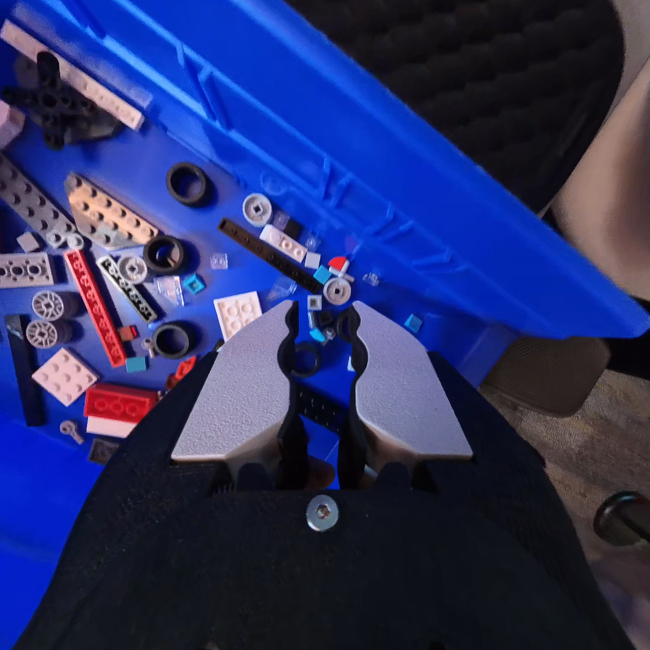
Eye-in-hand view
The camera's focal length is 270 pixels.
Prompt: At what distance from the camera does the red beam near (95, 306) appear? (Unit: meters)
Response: 0.148 meters

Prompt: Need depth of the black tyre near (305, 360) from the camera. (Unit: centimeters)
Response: 16.5 centimeters

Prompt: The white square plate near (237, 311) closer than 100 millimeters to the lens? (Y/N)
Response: N

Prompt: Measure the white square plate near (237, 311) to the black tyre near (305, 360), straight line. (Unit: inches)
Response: 1.9 inches

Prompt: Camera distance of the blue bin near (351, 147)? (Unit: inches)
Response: 2.7 inches

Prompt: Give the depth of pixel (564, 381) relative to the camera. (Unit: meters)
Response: 0.271 meters

